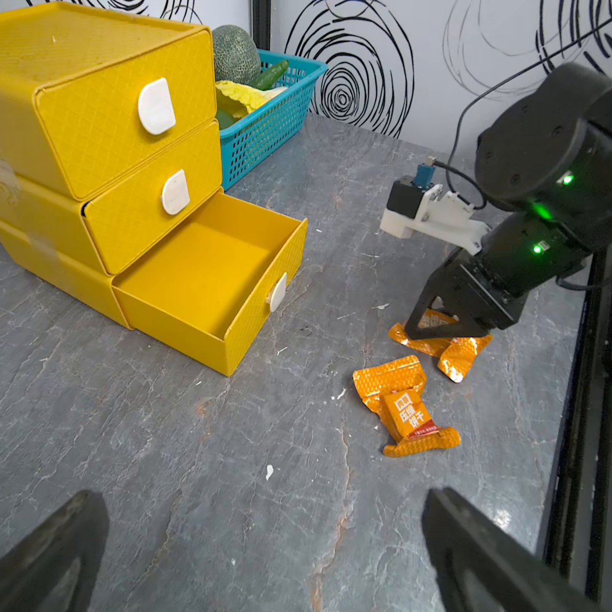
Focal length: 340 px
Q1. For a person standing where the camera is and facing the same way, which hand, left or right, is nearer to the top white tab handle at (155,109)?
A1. left

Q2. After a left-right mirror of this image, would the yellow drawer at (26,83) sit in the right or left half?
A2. right

